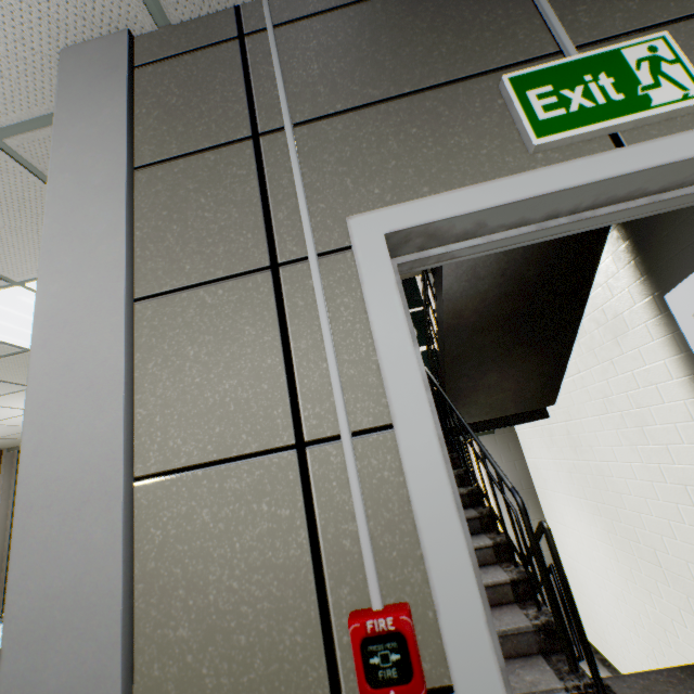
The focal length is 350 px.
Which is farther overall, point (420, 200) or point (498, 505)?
point (498, 505)

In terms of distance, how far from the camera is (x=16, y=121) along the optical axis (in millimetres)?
1591

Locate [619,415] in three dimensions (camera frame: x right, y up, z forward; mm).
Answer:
(2757, -696, 3508)

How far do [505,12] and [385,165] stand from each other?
0.71 m

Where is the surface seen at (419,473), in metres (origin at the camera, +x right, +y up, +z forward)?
(0.15, -0.27, 0.74)

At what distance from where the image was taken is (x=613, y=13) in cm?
109

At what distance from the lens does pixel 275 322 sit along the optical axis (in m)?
0.94

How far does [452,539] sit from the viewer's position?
27.3 inches

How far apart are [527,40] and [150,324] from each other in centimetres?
146

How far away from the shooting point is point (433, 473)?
2.41ft

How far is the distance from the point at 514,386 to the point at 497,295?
5.12ft

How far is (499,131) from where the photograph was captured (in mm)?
1020

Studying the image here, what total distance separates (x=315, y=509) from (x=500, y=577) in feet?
8.49

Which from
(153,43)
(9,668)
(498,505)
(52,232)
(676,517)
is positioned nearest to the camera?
(9,668)

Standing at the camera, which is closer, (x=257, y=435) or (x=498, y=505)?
(x=257, y=435)

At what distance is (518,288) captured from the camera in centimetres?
341

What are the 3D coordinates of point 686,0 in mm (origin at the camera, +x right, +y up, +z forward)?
(1046, 1066, 1067)

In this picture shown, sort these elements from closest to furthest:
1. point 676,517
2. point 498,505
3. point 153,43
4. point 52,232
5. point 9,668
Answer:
point 9,668 < point 52,232 < point 153,43 < point 498,505 < point 676,517

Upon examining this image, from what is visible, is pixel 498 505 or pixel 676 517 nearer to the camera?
pixel 498 505

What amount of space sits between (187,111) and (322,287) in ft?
2.90

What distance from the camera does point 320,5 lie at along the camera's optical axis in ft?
4.23

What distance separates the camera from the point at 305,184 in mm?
1058

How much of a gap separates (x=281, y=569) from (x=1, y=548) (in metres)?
10.3
